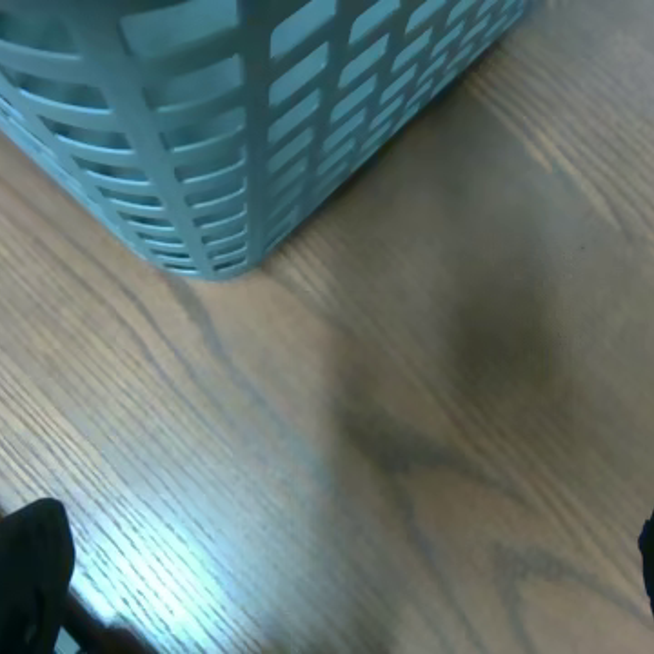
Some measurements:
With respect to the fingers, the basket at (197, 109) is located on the left.
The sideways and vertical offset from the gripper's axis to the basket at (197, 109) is 4.4 cm to the left and 5.4 cm up.
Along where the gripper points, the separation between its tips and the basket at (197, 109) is 10.7 cm.
